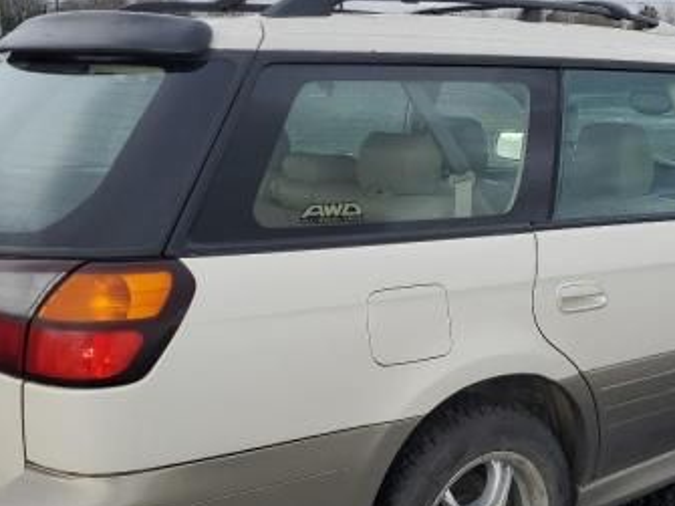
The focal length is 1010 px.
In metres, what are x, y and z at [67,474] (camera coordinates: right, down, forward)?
(-0.53, 0.44, 2.02)

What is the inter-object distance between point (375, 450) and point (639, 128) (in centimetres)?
144

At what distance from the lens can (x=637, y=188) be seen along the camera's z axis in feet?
9.89

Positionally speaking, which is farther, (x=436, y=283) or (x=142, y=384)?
(x=436, y=283)

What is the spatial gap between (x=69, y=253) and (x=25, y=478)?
18.3 inches

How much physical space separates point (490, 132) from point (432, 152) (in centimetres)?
22

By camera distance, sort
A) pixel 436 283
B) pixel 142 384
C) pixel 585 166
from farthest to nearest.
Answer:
pixel 585 166
pixel 436 283
pixel 142 384

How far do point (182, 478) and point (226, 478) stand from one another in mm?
99

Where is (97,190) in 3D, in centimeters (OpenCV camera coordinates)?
(-50, -13, 217)

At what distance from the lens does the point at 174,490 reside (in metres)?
2.06

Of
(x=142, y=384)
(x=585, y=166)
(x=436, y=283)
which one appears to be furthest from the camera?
(x=585, y=166)

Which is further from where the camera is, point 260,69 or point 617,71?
point 617,71

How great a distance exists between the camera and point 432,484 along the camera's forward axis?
96.1 inches

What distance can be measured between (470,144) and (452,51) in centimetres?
24

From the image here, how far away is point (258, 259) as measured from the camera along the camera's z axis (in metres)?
2.18

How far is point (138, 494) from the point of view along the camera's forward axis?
2024mm

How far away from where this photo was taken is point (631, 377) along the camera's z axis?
284 cm

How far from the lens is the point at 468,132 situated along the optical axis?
2705 millimetres

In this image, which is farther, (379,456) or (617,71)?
(617,71)

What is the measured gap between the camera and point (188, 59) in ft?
7.48

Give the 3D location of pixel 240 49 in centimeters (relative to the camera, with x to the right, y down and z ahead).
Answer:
(-21, -45, 232)

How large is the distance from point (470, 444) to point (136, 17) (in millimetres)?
1271

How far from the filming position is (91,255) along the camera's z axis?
207cm
